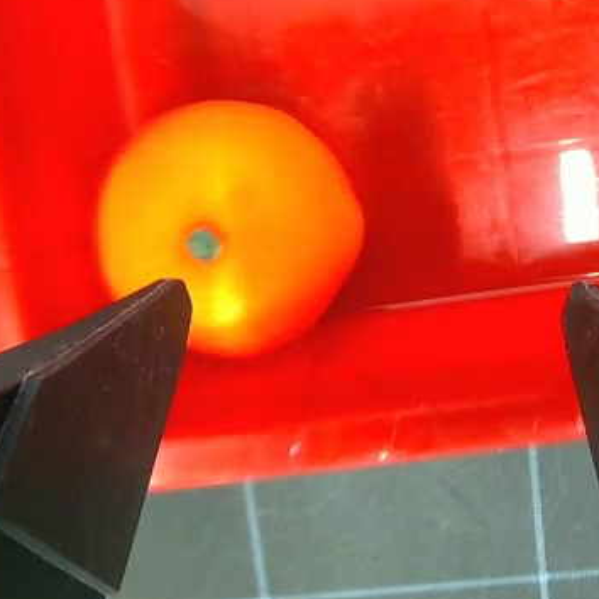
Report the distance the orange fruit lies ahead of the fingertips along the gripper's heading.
2.8 centimetres
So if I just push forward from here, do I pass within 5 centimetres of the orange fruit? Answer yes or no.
Yes
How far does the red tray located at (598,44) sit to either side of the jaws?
7.2 centimetres to the right
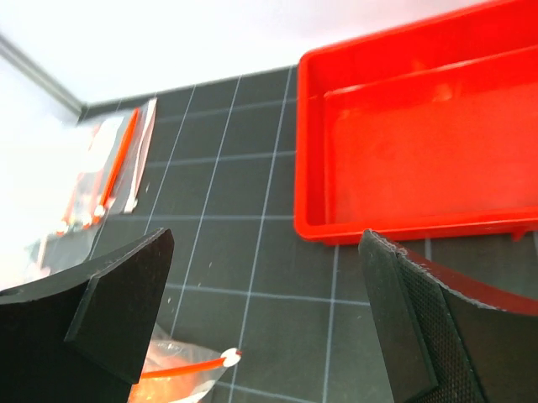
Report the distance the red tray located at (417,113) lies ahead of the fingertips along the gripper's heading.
30.1 centimetres
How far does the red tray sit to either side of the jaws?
20.4 centimetres to the right
